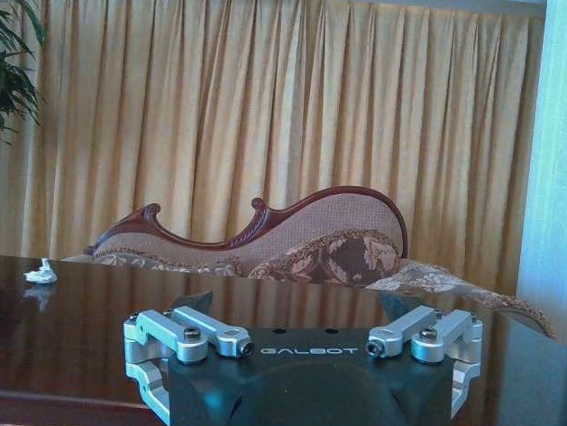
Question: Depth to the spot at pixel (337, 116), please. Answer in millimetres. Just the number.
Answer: 2427

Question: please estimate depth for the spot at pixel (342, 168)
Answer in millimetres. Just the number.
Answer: 2458

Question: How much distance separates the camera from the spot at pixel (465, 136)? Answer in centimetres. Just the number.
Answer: 242.9

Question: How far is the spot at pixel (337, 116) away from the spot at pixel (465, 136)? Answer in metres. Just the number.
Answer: 0.892

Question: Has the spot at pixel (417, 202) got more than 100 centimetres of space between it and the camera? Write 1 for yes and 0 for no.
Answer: 1

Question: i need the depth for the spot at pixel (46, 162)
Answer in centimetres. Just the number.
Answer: 238.8

